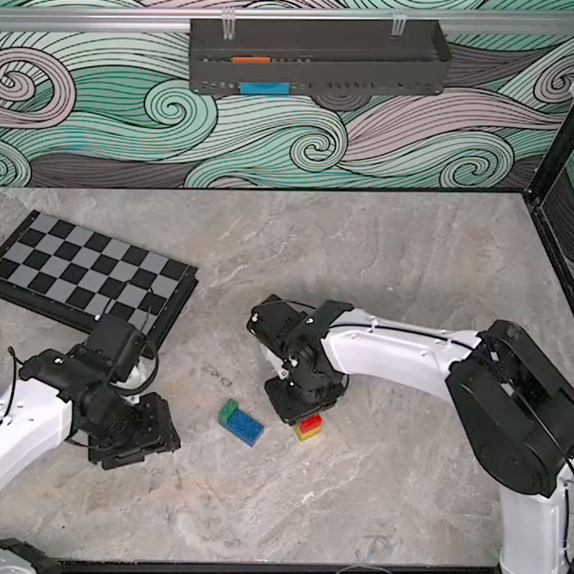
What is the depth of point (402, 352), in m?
0.588
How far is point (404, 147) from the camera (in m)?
1.204
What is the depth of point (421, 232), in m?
1.171
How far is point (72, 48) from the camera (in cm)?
103.6
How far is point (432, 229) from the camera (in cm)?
117.9
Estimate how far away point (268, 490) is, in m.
0.854
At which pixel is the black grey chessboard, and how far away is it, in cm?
(99, 284), 103.5 cm
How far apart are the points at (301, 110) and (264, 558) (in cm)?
76.7
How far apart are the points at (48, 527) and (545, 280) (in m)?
0.936
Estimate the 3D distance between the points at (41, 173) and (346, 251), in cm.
65.1
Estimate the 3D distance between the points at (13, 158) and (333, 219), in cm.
66.8
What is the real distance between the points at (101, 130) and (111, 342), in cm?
61.2
